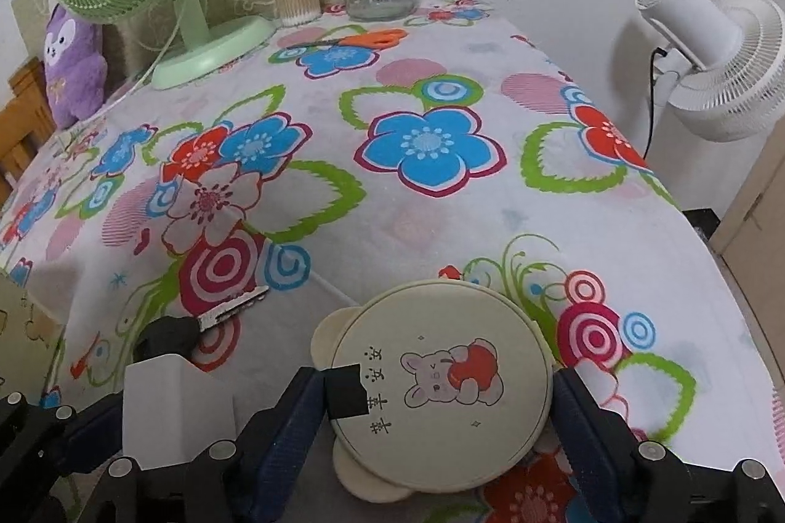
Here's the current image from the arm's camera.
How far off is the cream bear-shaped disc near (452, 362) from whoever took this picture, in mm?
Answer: Roughly 119 mm from the viewpoint.
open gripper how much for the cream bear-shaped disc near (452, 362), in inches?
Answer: About 2.3 in across.
